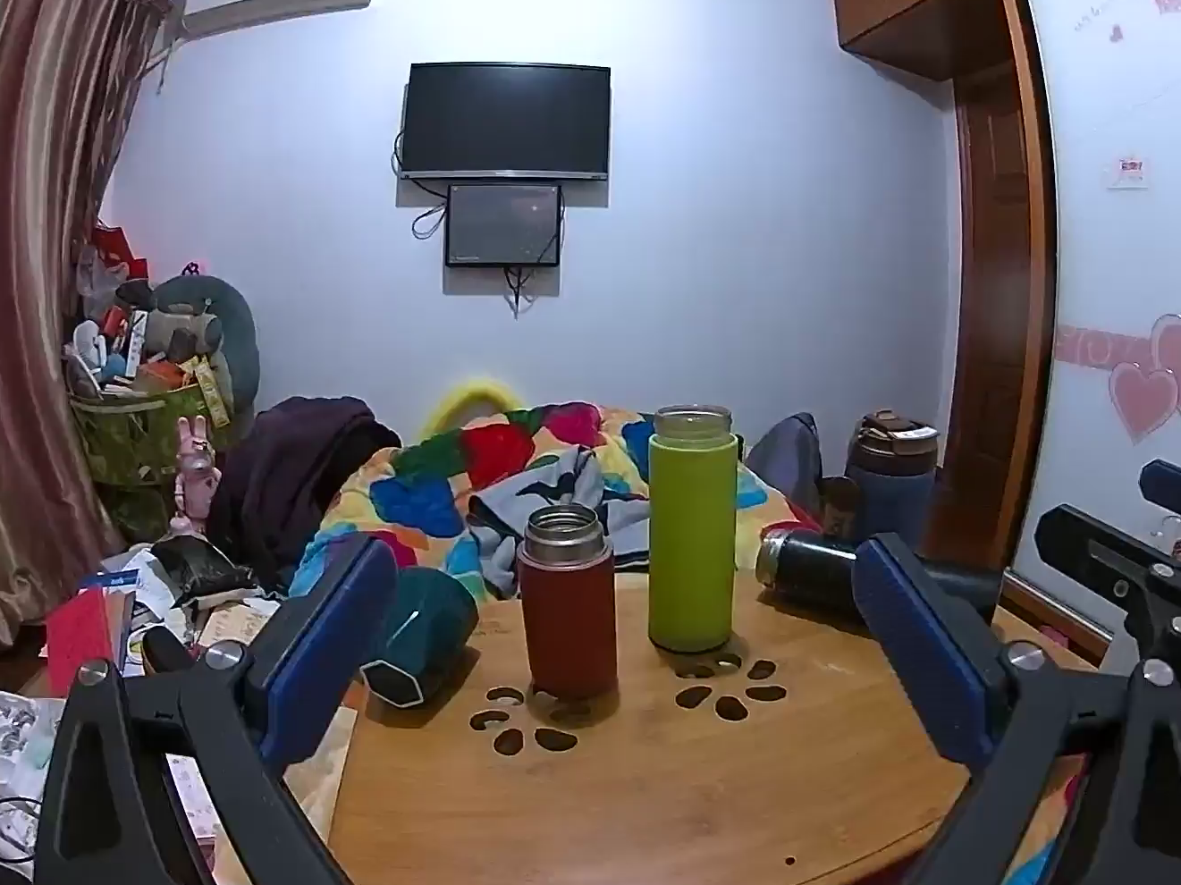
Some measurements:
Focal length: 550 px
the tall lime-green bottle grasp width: 5.9 cm
